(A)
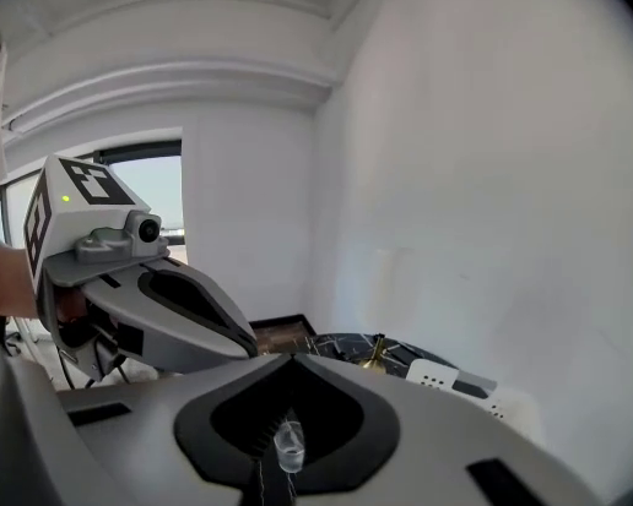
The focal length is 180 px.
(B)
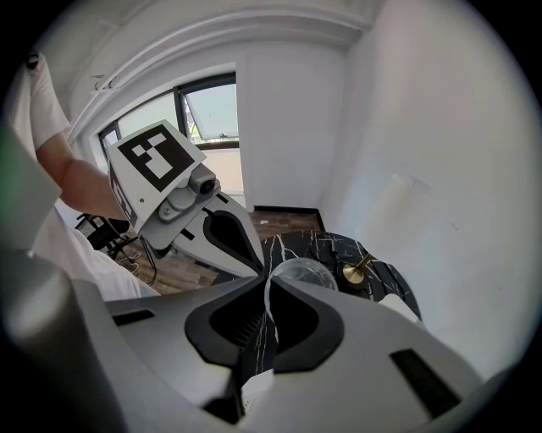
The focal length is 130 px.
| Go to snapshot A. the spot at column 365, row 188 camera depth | 95.0 centimetres |
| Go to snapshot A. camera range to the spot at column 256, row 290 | 166.6 centimetres |
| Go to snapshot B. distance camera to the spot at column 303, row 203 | 180.8 centimetres |
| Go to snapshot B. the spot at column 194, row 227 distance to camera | 11.9 centimetres |
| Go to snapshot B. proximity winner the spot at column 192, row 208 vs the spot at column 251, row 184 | the spot at column 192, row 208 |
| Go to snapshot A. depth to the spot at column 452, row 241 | 55.2 centimetres |
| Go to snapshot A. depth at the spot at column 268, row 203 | 149.5 centimetres |
